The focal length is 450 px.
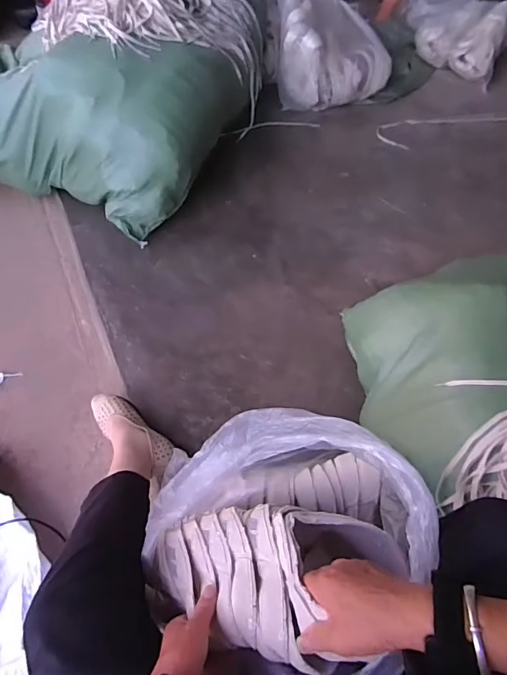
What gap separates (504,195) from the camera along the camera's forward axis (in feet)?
5.303

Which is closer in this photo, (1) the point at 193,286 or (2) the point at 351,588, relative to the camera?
(2) the point at 351,588

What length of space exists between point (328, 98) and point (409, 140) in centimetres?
36.2

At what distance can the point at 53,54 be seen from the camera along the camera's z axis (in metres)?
1.174

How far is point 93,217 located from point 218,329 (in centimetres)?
54.3

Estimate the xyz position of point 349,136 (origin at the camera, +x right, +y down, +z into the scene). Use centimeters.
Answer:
(36.2, -75.9, 170.4)

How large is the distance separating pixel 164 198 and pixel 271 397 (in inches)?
24.50

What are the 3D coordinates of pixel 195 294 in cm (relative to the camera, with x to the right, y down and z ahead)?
(-15.8, -11.7, 122.4)

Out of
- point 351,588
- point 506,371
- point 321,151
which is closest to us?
point 351,588

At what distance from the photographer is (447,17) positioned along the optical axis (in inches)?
78.11

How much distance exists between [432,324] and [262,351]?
16.80 inches

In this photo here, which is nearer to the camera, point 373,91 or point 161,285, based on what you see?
point 161,285

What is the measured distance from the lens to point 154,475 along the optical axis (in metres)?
0.845

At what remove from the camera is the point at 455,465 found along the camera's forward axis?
0.647 meters

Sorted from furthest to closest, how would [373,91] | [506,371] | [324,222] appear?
[373,91]
[324,222]
[506,371]

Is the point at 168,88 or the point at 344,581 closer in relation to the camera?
the point at 344,581

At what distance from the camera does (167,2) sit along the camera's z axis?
1205 mm

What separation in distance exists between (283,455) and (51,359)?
0.681m

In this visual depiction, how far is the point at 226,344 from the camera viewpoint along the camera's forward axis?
3.618 feet

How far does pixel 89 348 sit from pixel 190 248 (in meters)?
0.429

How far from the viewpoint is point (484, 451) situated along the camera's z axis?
0.622 meters

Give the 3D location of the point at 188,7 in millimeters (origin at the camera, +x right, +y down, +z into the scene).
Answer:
(-180, -920, 1268)

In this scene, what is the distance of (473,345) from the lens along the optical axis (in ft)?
2.381
